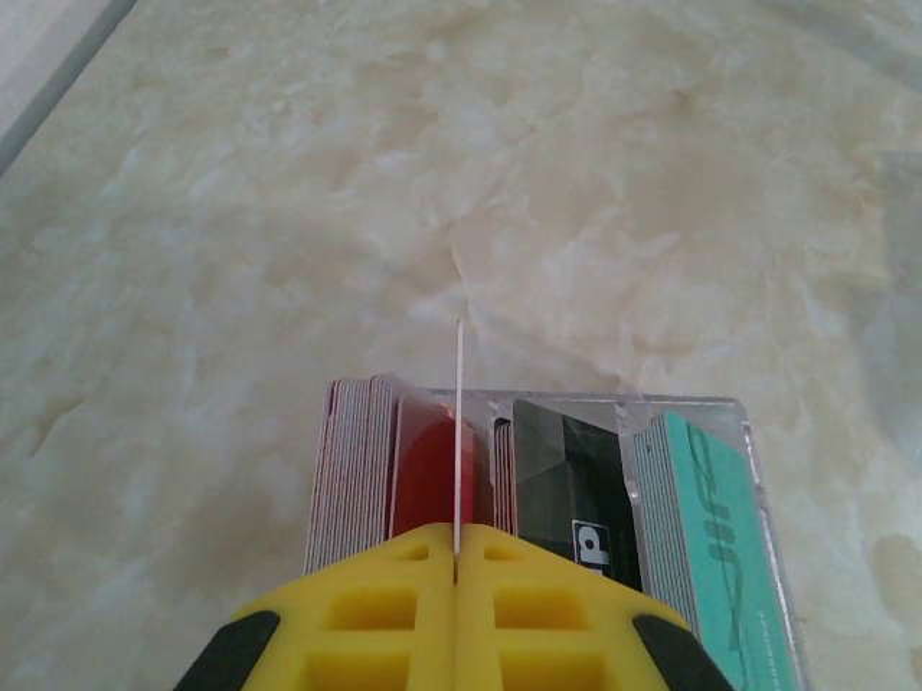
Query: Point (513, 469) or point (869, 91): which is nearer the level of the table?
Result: point (869, 91)
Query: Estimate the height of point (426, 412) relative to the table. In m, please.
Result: approx. 0.072 metres
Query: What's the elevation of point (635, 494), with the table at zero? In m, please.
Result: approx. 0.050 metres
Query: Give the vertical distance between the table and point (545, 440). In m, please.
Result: approx. 0.054 metres
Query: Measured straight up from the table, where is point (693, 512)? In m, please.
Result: approx. 0.047 metres
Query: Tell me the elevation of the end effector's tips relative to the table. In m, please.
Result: approx. 0.096 metres
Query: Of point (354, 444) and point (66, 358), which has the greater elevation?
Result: point (354, 444)
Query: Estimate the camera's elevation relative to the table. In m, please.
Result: approx. 0.194 metres
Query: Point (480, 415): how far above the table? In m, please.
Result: approx. 0.059 metres
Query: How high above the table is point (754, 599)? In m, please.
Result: approx. 0.027 metres
